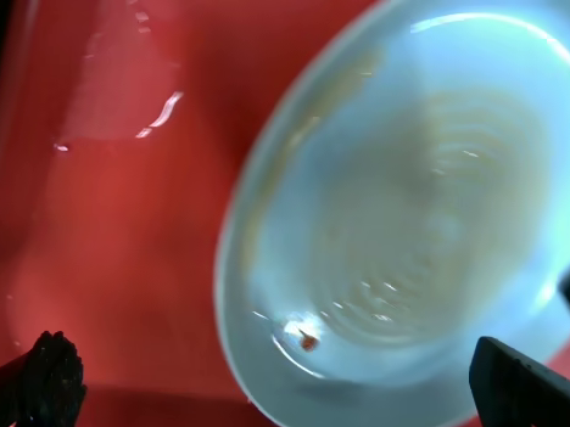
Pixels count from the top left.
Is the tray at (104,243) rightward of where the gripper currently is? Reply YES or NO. NO
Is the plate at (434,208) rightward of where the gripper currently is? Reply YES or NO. YES
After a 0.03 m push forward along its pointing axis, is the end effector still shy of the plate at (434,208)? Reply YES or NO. YES
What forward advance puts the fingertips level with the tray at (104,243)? I'd say 3.2 cm.
